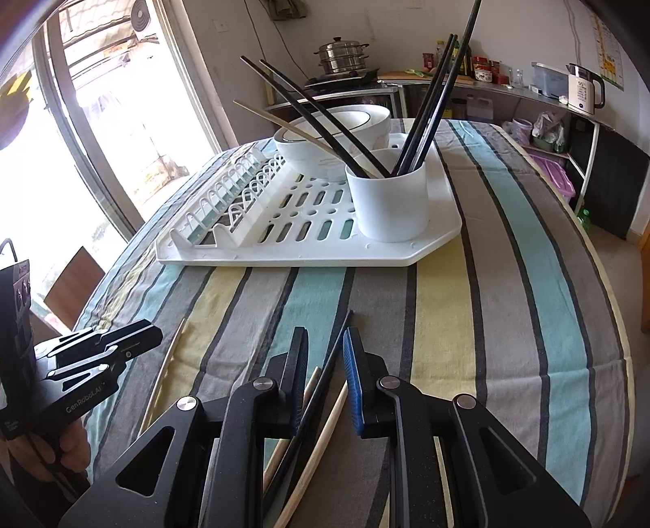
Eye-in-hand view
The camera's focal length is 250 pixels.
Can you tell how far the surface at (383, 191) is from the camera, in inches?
6.7
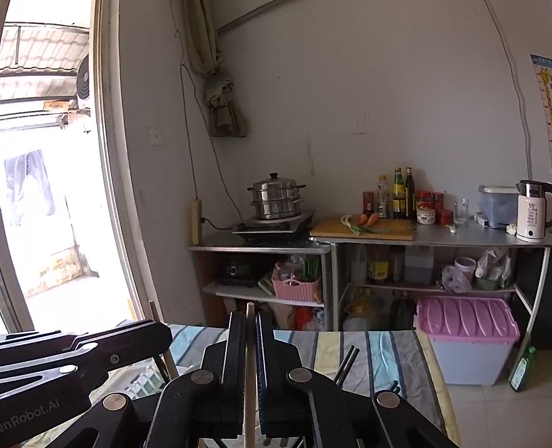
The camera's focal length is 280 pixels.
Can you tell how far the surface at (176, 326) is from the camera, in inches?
24.1
